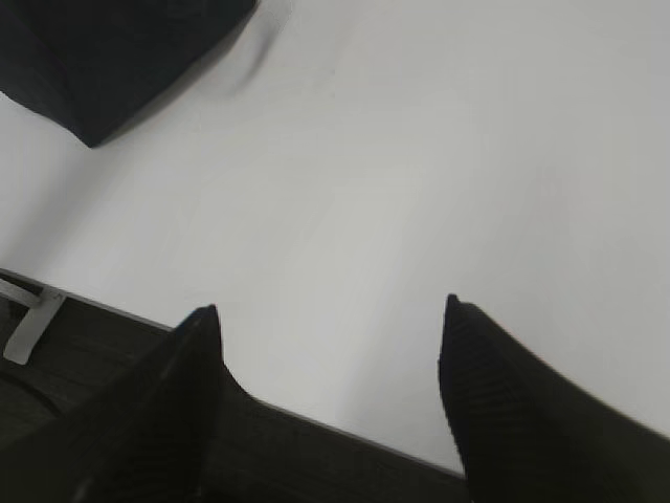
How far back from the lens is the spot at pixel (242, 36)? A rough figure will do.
51 cm
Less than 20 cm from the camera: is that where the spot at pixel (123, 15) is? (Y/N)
N
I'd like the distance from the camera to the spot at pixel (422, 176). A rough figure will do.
42 cm
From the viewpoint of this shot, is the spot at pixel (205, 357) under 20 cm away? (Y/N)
Y
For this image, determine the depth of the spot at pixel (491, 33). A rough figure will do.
50 cm
